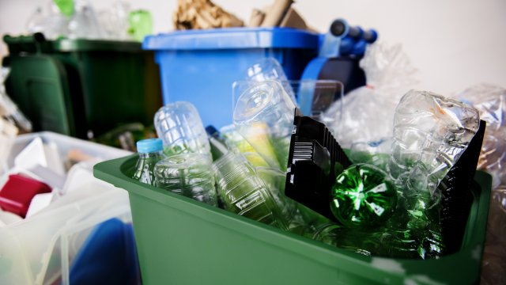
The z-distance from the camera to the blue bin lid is 868 mm.
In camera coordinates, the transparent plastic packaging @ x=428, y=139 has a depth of 559 mm.
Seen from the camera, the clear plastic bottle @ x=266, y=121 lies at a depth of 647 mm.
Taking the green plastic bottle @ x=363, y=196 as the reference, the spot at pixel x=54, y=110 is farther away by 752 mm.
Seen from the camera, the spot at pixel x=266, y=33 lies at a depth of 826 mm.
